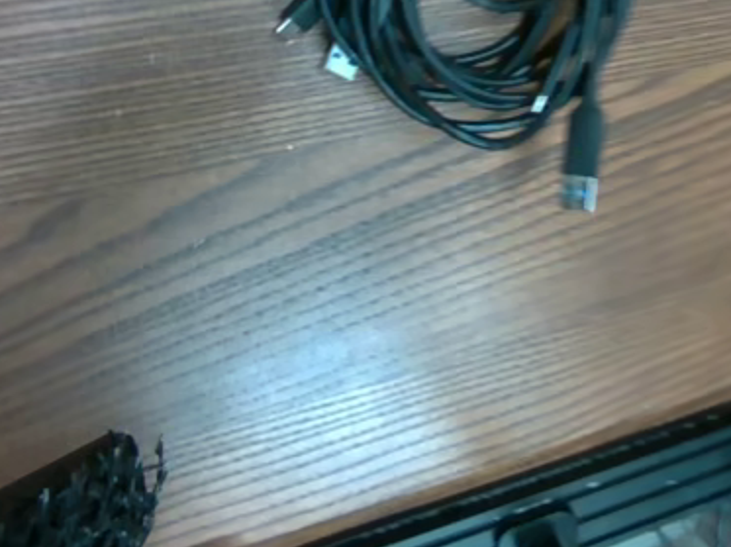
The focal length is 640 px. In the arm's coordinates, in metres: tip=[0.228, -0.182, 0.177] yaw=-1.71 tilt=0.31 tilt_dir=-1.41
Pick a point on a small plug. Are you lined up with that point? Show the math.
Small plug: at (581, 169)
Going straight down, the gripper lands at: (324, 168)
Error right in the image ≈ 0.091 m
Error up in the image ≈ 0.007 m
Image right, in the arm's axes = (cos(yaw), sin(yaw)) = (cos(-1.71), sin(-1.71)) = (-0.139, -0.990)
Image up, in the arm's axes = (-sin(yaw), cos(yaw)) = (0.990, -0.139)
Move = error right * image right + error up * image up = 0.091 * (-0.139, -0.990) + 0.007 * (0.990, -0.139) = (-0.006, -0.091) m
Goal = tip + move = (0.228, -0.182) + (-0.006, -0.091) = (0.222, -0.273) m
Distance to move = sqrt((-0.006)^2 + (-0.091)^2) = 0.091 m
Lined up (within 0.02 m)? 0.091 >= 0.02, so no
